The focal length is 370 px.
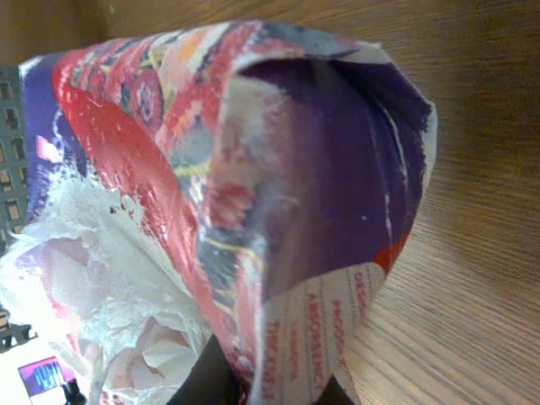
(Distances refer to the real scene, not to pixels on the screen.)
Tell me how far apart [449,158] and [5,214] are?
49.1 cm

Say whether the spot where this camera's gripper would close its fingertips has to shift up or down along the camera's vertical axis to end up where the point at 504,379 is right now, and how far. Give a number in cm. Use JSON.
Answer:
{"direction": "down", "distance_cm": 2.6}

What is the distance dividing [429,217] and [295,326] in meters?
0.10

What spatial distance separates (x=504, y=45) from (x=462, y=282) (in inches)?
3.09

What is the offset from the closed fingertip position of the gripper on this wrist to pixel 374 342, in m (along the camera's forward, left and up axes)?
(0.083, -0.054, -0.033)

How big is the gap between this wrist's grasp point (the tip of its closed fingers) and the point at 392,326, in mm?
94

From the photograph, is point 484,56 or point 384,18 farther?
point 384,18

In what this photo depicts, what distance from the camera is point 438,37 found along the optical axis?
0.12 metres

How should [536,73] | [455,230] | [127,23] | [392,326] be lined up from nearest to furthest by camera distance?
[536,73] → [455,230] → [392,326] → [127,23]

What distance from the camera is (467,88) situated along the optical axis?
11.7 cm

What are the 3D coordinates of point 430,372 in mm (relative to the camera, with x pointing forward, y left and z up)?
(153, -66, -71)

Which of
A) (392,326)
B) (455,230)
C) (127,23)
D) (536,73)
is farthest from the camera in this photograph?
(127,23)

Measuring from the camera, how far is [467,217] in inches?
4.97

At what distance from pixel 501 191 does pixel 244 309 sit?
0.320 feet

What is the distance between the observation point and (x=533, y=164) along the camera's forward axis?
106mm

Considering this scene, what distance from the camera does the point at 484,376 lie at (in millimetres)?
132

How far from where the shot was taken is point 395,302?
16.1 cm

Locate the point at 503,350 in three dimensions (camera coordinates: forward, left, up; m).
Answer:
(0.125, -0.078, -0.050)

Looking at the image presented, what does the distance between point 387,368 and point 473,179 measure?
0.10 m

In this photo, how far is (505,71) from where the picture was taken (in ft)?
0.35

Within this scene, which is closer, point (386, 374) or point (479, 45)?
point (479, 45)

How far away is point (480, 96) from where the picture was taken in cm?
11.4

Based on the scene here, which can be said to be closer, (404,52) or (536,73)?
(536,73)

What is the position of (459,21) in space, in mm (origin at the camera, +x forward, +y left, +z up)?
(115, -59, 57)

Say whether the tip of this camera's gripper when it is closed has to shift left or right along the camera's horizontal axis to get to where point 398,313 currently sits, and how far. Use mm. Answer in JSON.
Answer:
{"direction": "right", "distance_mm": 60}

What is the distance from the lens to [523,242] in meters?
0.11

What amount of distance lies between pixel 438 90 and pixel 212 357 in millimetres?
111
